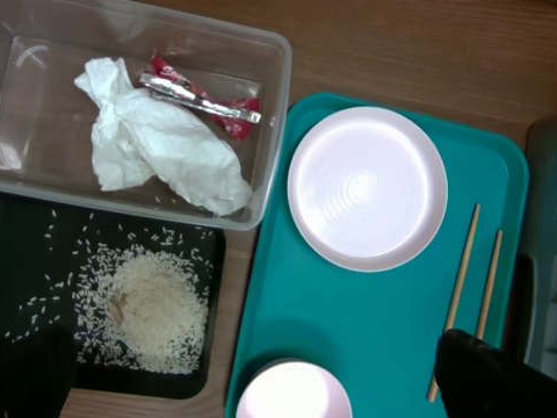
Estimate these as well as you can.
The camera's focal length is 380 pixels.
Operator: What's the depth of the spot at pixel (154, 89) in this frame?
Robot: About 39.2 centimetres from the camera.
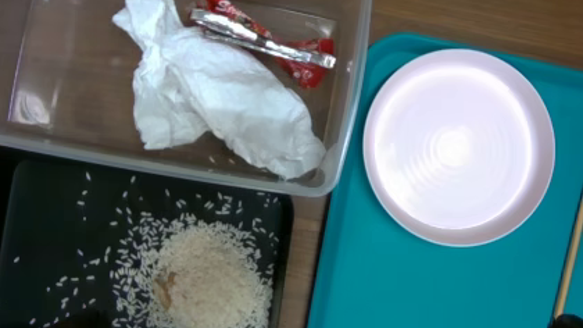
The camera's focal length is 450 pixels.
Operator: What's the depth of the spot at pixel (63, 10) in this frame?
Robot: About 44.2 centimetres from the camera.
